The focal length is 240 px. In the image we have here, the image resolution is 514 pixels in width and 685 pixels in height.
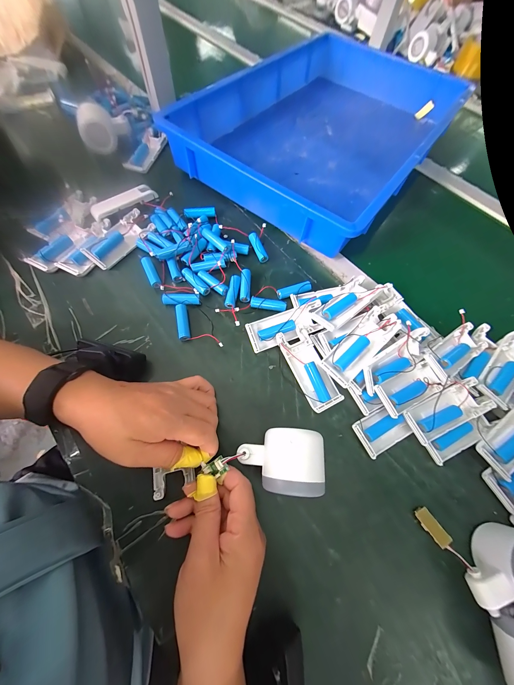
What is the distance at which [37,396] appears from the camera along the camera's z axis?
0.198 meters

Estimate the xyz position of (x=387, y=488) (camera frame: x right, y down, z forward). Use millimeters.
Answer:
(142, 158, 256)

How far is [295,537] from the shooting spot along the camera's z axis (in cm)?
23.5

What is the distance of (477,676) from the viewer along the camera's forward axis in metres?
0.200

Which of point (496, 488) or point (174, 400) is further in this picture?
point (496, 488)

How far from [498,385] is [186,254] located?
0.438 meters

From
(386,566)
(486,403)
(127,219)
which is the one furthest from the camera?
(127,219)

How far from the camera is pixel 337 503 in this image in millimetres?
247

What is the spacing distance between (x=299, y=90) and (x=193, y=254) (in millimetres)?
542

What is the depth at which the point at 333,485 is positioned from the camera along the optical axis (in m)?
0.254

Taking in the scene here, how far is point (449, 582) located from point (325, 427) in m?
0.174

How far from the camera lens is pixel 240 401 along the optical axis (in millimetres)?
285

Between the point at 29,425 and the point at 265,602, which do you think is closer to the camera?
the point at 265,602

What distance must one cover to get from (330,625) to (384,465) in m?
0.147

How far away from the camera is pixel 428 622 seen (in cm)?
21.5

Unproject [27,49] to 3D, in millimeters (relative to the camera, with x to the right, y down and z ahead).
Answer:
(-478, -612, 492)

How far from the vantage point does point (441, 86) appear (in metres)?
0.493

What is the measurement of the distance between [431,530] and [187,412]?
0.269 meters

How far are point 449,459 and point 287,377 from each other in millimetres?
202

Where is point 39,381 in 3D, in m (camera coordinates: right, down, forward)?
(-0.185, 0.033, 0.201)

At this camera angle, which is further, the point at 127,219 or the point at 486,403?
the point at 127,219

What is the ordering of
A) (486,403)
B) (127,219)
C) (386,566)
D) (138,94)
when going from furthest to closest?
(138,94) > (127,219) > (486,403) > (386,566)

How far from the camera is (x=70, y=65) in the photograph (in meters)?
0.537
